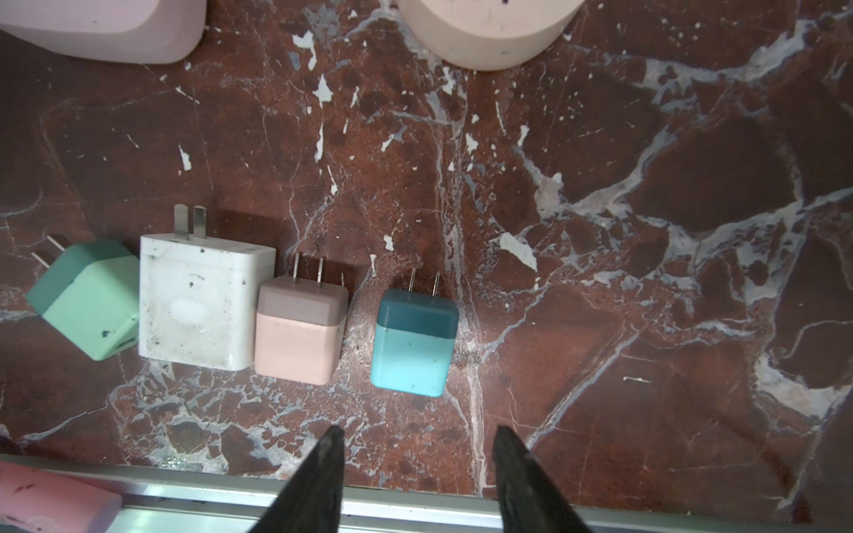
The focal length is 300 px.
Q1. Reading across the image the way English is read, which one comes later, the round beige power strip or the teal plug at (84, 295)?
A1. the round beige power strip

Q2. Suppose the teal plug and the round beige power strip switched positions. On which side of the teal plug would the round beige power strip then be, right or left?
A2. left

